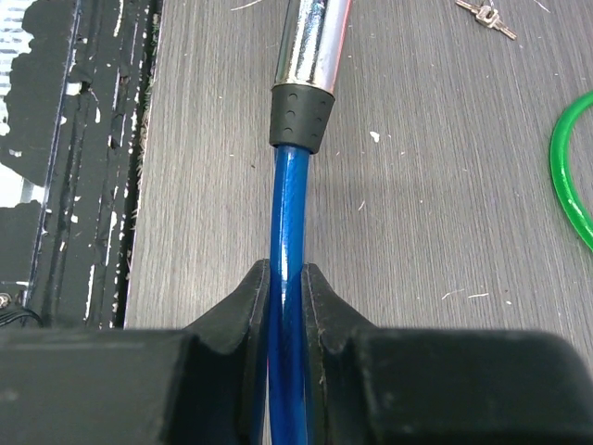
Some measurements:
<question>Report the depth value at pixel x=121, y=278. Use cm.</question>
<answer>26.7</answer>
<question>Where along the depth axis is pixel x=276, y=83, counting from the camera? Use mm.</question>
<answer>135</answer>
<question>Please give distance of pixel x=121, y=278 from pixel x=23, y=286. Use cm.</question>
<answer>6.7</answer>
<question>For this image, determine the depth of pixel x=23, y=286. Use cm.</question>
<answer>25.6</answer>
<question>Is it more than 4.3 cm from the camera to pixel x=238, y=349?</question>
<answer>yes</answer>
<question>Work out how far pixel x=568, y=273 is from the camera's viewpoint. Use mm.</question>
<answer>293</answer>
